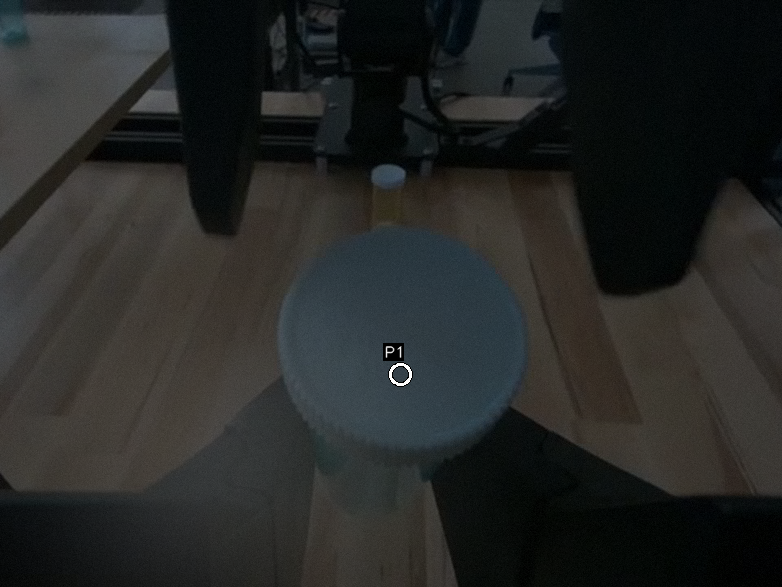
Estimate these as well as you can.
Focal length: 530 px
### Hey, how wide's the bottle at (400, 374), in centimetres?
~2.9cm

